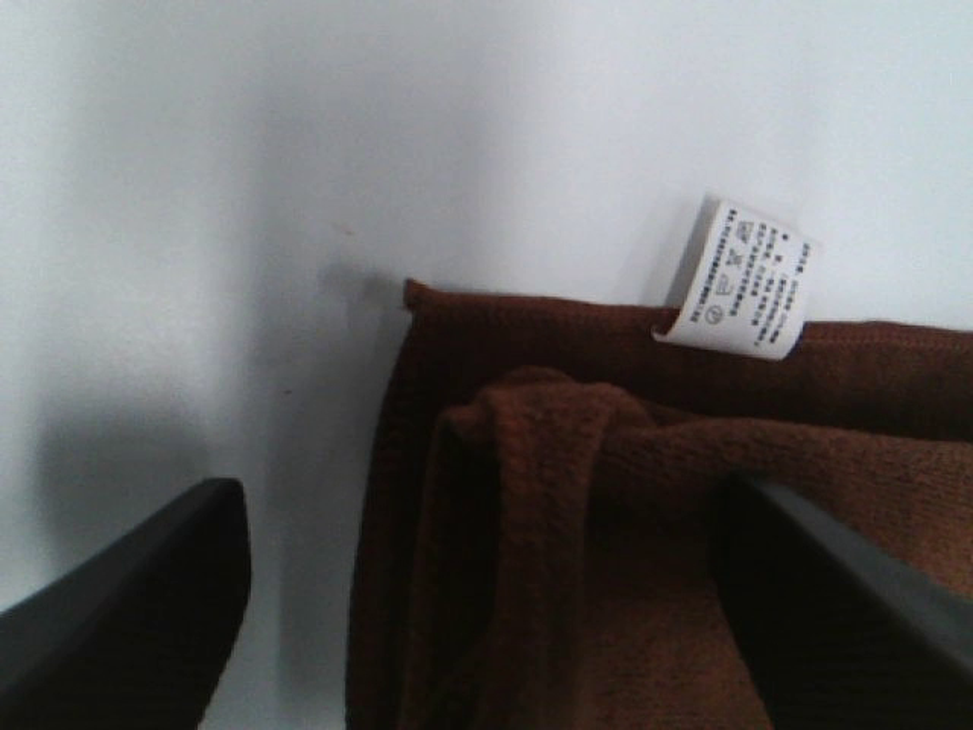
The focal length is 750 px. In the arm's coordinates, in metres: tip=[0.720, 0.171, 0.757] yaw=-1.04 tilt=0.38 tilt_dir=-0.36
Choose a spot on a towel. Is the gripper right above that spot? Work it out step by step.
Towel: at (535, 593)
Spot straight below the gripper: (483, 529)
Error right in the picture ≈ 0.000 m
Error up in the picture ≈ -0.001 m
Picture right, in the arm's axes = (cos(yaw), sin(yaw)) = (cos(-1.04), sin(-1.04)) = (0.506, -0.862)
Picture up, in the arm's axes = (-sin(yaw), cos(yaw)) = (0.862, 0.506)
Move = error right × picture right + error up × picture up = 0.000 × (0.506, -0.862) + (-0.001) × (0.862, 0.506) = (-0.001, -0.001) m
New position = tip + move = (0.720, 0.171) + (-0.001, -0.001) = (0.719, 0.170) m
Distance to move = √((-0.001)² + (-0.001)²) = 0.001 m
Lined up (within 0.02 m)? 0.001 < 0.02, so yes
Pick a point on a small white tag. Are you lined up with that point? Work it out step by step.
Small white tag: at (745, 304)
Spot straight below the gripper: (483, 529)
Error right in the picture ≈ 0.065 m
Error up in the picture ≈ 0.033 m
Picture right, in the arm's axes = (cos(yaw), sin(yaw)) = (cos(-1.04), sin(-1.04)) = (0.506, -0.862)
Picture up, in the arm's axes = (-sin(yaw), cos(yaw)) = (0.862, 0.506)
Move = error right × picture right + error up × picture up = 0.065 × (0.506, -0.862) + 0.033 × (0.862, 0.506) = (0.061, -0.039) m
New position = tip + move = (0.720, 0.171) + (0.061, -0.039) = (0.781, 0.132) m
Distance to move = √(0.061² + (-0.039)²) = 0.072 m
Lined up (within 0.02 m)? 0.072 ≥ 0.02, so no
